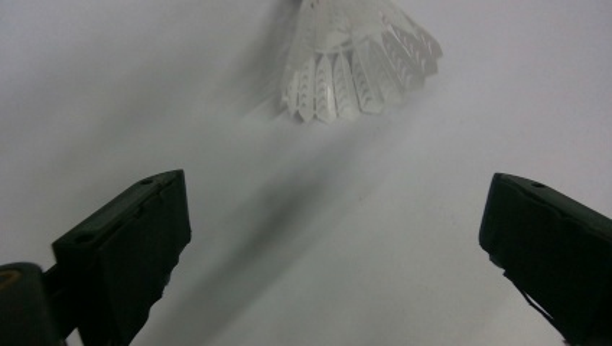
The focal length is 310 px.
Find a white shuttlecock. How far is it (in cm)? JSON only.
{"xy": [364, 55], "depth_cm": 15.3}
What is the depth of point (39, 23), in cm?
12.9
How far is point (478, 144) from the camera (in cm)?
16.4
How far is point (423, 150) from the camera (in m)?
0.159
